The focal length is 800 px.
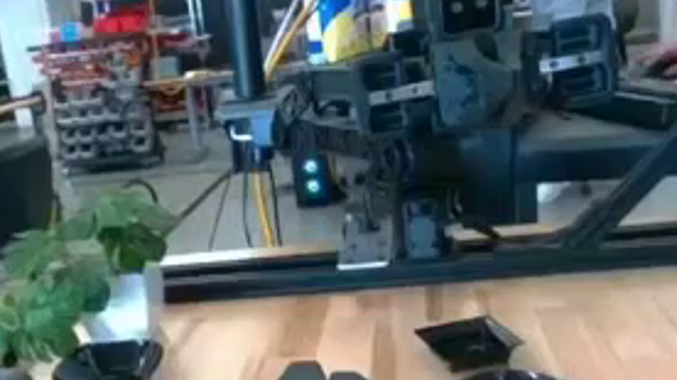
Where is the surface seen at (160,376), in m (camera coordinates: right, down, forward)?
(-0.120, 0.125, 0.517)

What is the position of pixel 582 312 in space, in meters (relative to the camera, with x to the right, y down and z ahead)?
(0.158, 0.081, 0.531)

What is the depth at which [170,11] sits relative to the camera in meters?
3.72

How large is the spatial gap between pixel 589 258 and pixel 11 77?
11.957 ft

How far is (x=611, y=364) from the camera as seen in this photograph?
0.46 metres

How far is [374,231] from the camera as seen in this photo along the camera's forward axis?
28.15 inches

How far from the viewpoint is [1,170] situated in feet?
9.40

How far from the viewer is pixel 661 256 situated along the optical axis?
0.62 meters

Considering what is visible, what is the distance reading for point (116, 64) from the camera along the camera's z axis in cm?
367.0

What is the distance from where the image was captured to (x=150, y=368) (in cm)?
52.8

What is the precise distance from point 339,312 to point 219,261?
0.585ft

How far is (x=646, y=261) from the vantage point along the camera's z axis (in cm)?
61.9

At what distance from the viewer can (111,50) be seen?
3.66 m

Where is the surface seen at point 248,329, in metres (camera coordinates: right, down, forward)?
(-0.066, 0.102, 0.573)
